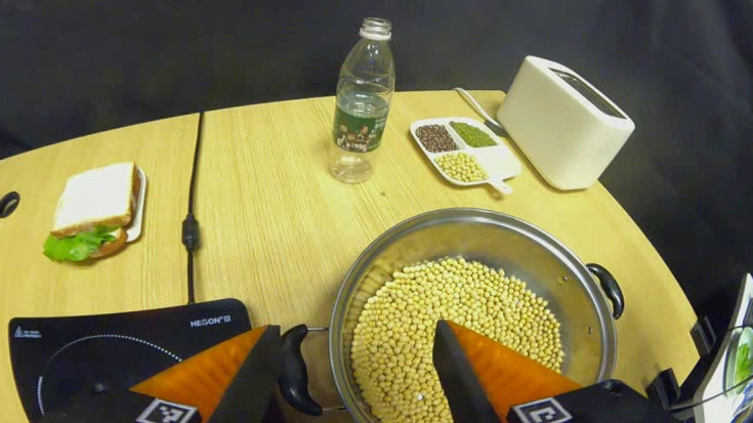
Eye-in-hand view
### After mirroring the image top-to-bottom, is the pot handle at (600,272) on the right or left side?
right

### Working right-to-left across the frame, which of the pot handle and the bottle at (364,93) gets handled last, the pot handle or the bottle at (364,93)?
the bottle

